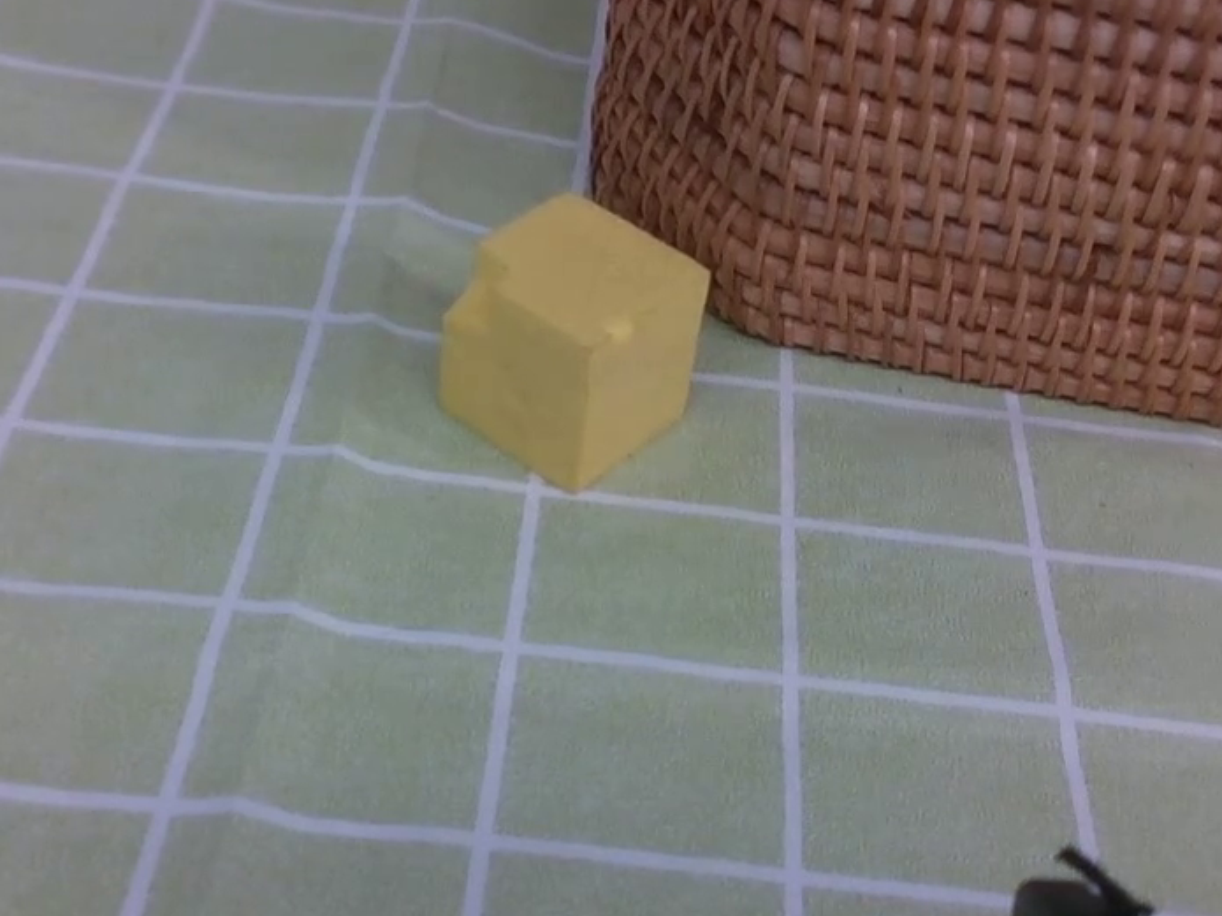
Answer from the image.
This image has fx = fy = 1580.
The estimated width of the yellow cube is 0.05 m.
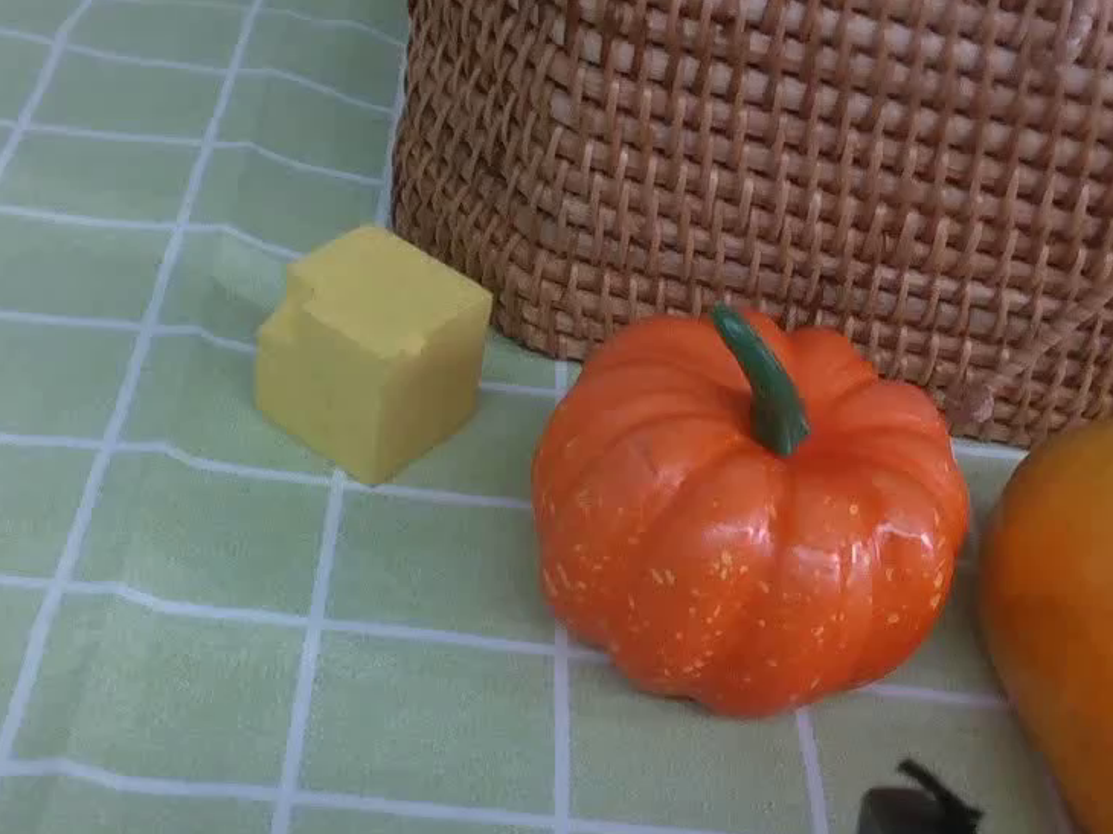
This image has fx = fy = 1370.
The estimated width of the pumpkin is 0.08 m.
